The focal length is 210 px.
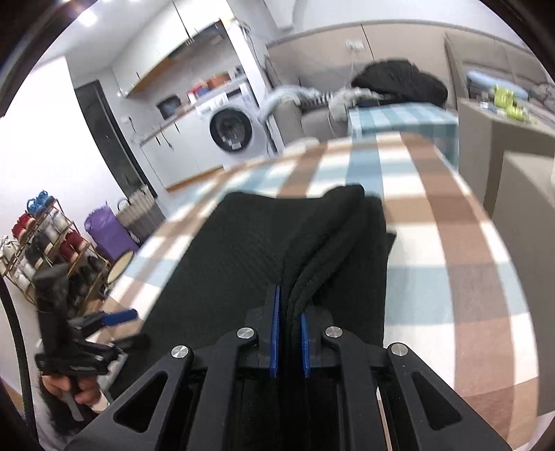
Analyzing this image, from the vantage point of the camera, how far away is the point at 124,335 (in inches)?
9.80

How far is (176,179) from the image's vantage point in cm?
324.4

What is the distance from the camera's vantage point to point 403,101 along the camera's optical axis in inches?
54.34

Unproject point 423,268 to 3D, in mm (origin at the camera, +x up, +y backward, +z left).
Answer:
(-28, -185, -141)

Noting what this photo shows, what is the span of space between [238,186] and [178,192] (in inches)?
126.69

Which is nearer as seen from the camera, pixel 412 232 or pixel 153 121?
pixel 412 232

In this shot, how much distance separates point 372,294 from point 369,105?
1.894 m

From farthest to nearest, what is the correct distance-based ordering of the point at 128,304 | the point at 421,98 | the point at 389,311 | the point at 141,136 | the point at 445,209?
1. the point at 141,136
2. the point at 421,98
3. the point at 128,304
4. the point at 445,209
5. the point at 389,311

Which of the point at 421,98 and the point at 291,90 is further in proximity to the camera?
the point at 291,90

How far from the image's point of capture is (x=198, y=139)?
2.601m

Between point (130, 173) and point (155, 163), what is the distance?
497 millimetres

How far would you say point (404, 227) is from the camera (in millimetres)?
235

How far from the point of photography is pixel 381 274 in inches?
6.45

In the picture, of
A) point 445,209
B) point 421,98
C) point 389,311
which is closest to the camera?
point 389,311

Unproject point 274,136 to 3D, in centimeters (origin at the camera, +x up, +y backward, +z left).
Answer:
(119.3, -223.6, 13.0)

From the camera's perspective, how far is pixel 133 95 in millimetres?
2384

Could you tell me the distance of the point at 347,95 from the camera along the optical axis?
4.968ft

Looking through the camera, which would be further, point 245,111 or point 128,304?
point 245,111

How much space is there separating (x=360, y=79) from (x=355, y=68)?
78.9cm

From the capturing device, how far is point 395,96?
1389 mm

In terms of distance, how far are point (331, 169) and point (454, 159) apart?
0.777m

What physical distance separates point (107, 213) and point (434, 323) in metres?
2.104

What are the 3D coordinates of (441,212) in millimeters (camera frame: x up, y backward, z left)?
(37, -226, -206)
